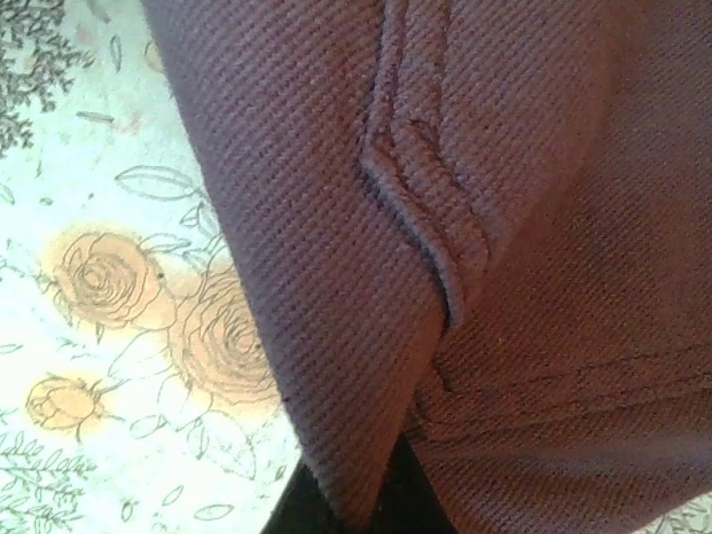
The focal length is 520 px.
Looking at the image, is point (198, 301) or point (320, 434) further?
point (198, 301)

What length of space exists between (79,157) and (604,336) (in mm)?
144

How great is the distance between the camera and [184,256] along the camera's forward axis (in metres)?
0.14

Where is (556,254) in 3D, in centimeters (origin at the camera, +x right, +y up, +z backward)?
(5.1, 0.3, -13.3)

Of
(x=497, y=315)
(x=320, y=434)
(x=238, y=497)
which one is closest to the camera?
(x=320, y=434)

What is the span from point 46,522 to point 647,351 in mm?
181

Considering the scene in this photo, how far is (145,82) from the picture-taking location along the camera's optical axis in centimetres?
13.1

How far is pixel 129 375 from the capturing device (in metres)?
0.15

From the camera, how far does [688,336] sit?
14.1 cm

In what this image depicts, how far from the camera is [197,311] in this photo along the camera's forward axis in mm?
144

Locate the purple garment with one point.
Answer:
(315, 127)

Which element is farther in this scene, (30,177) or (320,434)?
(30,177)

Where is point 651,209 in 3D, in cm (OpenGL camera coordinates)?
(7.8, 1.5, -13.9)

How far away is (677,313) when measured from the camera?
14.1 centimetres

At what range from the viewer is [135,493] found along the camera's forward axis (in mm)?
153

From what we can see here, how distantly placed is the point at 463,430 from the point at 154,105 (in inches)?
4.42

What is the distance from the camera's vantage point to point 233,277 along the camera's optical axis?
0.14 m

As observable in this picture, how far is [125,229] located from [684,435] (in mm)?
159
